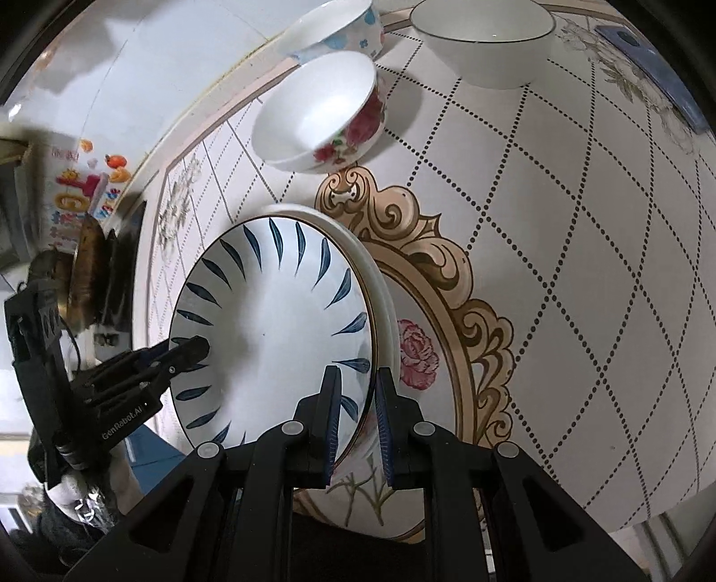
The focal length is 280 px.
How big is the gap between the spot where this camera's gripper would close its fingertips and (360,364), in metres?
0.013

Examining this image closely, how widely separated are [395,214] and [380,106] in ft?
0.255

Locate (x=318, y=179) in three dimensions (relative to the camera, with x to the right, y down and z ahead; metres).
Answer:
(-0.034, -0.108, 0.221)

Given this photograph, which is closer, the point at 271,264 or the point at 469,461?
the point at 469,461

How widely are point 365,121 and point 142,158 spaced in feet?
1.922

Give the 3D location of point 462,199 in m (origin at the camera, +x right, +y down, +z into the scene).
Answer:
(0.070, -0.069, 0.163)

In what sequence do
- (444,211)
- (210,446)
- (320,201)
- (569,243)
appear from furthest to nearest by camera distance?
(320,201), (444,211), (569,243), (210,446)

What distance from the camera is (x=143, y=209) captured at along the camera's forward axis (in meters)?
0.462

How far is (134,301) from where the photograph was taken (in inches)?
17.20

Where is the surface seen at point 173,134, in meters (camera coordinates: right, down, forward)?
(-0.350, -0.321, 0.361)

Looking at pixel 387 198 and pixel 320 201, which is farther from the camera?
pixel 320 201

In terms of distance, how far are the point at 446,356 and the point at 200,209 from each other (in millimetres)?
348

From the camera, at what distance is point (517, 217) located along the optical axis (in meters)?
0.146

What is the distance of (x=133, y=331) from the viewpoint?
434 mm

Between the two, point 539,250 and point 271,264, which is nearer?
point 539,250

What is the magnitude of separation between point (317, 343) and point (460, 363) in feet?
0.292

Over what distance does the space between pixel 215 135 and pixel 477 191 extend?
390 millimetres

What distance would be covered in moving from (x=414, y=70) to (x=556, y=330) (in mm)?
247

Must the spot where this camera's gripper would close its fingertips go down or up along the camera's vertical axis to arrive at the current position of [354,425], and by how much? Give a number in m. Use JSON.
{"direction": "down", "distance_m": 0.029}

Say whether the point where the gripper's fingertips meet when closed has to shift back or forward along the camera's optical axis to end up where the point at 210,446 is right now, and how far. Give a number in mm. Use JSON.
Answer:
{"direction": "back", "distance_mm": 64}

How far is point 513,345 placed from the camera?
0.476 ft

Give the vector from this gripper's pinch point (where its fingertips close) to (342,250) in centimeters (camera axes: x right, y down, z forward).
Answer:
(-0.9, -6.4, 1.3)

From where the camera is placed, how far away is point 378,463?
0.177 metres

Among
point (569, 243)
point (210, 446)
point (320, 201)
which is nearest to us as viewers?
point (210, 446)

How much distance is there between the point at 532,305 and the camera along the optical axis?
5.55 inches

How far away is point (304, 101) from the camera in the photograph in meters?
0.194

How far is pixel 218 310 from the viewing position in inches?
7.86
